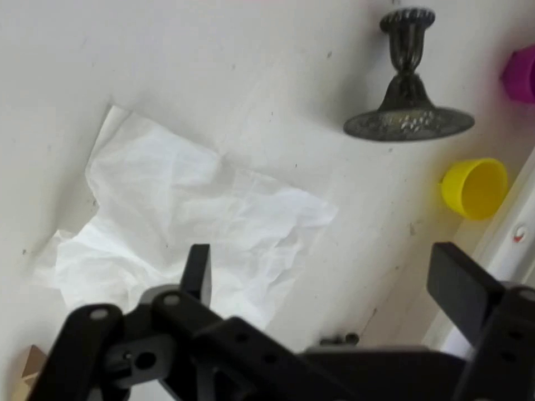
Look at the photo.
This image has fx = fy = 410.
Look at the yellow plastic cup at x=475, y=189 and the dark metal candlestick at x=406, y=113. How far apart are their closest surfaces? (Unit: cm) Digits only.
5.1
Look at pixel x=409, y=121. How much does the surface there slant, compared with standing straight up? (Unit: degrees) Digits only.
41
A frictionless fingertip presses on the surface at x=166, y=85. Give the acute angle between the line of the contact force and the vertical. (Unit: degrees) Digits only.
0
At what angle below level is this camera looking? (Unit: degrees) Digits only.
63
